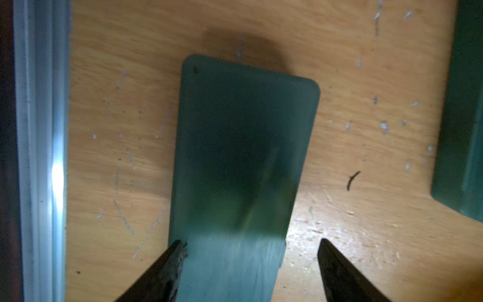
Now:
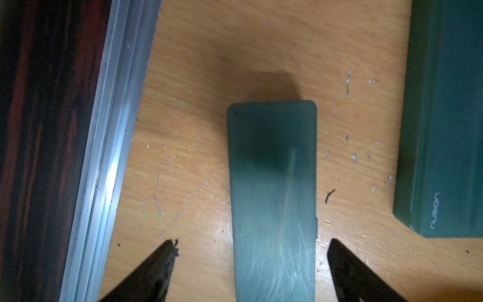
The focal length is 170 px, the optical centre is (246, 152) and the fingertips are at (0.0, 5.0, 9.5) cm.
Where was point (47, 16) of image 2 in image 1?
out of view
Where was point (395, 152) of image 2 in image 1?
[438, 114]
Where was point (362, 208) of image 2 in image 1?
[393, 191]
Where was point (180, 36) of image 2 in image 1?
out of view
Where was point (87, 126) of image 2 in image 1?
[13, 117]
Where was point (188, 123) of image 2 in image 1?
[149, 97]
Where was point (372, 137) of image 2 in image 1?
[409, 95]
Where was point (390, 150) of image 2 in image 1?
[431, 112]
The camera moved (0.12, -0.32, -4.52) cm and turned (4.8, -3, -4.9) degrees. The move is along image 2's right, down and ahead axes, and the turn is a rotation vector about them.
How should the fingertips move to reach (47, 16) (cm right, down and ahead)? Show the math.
In image 1: out of view, so can't triangulate
Depth by eye ≈ 15.4 cm
Right of the camera ≈ -18.1 cm
Down from the camera ≈ -11.6 cm
Offset = (right, down, depth) − fingertips = (-18.1, -11.6, 15.4) − (0.0, 5.0, 9.5) = (-18.1, -16.6, 5.9) cm
Is that point where the fingertips would close? no
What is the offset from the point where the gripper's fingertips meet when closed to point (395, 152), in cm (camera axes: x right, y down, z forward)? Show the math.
In image 1: (438, 114)
Lens distortion: small
Without the rotation = (438, 114) rotated by (-4.8, 3, 4.9) degrees = (459, 144)
Parallax in x = 459 − 395 = 64 px
Pixels from centre = 459 − 246 = 213 px
Depth = (focal length × move right − pixels from centre × move ahead) ÷ parallax = (170 × 0.12 − 213 × (-4.52)) ÷ 64 = (20.4 − (-962.76)) ÷ 64 = 983.16 ÷ 64 = 15.4 cm
Right of the camera = (x − centre x) × depth ÷ focal length = (395 − 246) × 15.4 ÷ 170 = 13.5 cm
Down from the camera = (y − centre y) × depth ÷ focal length = (152 − 152) × 15.4 ÷ 170 = 0.0 cm
Offset = (right, down, depth) − fingertips = (13.5, 0.0, 15.4) − (0.0, 5.0, 9.5) = (13.5, -5.0, 5.9) cm
Is that point where the fingertips would close? no
